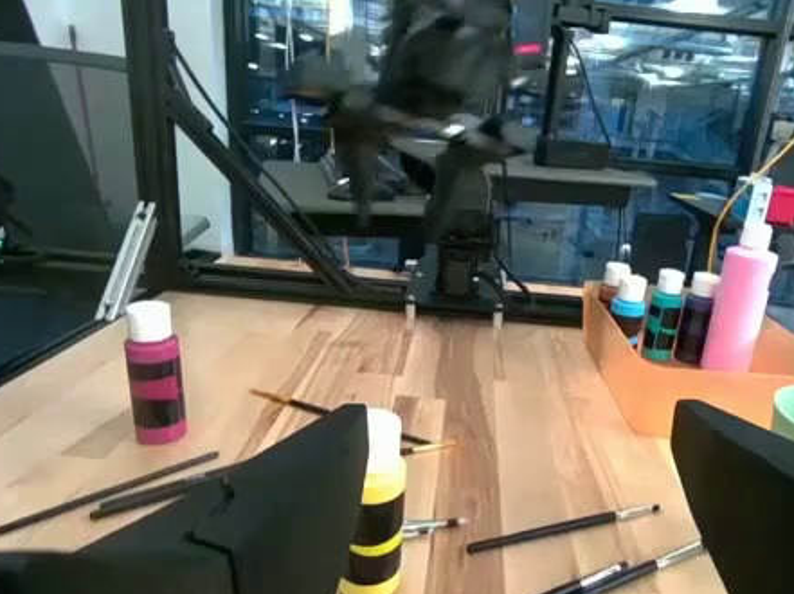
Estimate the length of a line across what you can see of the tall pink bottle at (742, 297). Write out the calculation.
Real size ≈ 4.8 cm
Edges: (717, 291), (766, 304)
Apparent size = √((766 - 717)² + (304 - 291)²) = 51 px
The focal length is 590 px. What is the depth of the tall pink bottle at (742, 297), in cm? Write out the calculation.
Distance from the camera = focal length · real size / apparent size = 590 · 4.8 / 51 = 55.5 cm
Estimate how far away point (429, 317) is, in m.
0.721
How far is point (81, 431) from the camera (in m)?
0.423
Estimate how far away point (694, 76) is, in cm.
340.9
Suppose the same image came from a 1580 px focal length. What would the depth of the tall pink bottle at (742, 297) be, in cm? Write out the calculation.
Distance from the camera = focal length · real size / apparent size = 1580 · 4.8 / 51 = 148.7 cm
